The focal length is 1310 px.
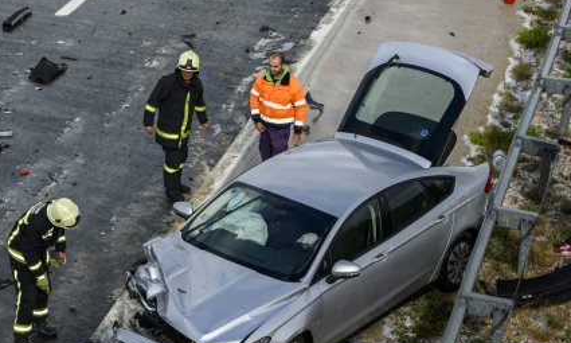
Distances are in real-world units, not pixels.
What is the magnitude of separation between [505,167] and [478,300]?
7.95ft

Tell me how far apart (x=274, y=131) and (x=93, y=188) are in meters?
2.04

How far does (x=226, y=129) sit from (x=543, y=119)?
12.5 feet

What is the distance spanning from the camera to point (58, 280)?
40.3ft

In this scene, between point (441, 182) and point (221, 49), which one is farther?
point (221, 49)

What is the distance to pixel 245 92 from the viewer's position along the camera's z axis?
16157 mm

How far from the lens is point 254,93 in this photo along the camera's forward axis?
13776 millimetres

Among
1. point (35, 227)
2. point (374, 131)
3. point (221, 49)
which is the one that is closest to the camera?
point (35, 227)

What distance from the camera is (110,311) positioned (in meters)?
11.8

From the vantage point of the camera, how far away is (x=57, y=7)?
18132 millimetres

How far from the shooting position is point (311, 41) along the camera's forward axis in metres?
17.4

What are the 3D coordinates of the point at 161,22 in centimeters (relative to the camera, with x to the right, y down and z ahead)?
(-170, -205, 1789)

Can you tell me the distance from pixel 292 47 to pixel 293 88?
12.1 ft

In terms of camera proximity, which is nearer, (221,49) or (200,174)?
(200,174)

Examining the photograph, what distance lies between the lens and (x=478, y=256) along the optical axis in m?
10.7

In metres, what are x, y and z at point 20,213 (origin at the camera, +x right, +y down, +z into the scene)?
(-2.71, 0.44, 13.28)

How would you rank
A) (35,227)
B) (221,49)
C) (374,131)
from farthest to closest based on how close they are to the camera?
(221,49)
(374,131)
(35,227)

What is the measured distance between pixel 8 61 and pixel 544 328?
781 cm

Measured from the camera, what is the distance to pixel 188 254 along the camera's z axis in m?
11.2

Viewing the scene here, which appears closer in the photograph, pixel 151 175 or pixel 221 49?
pixel 151 175

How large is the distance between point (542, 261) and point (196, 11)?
6970 mm

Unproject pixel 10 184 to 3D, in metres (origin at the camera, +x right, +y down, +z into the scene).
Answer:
(-2.95, 0.15, 13.82)

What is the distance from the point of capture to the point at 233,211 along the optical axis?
1159 centimetres
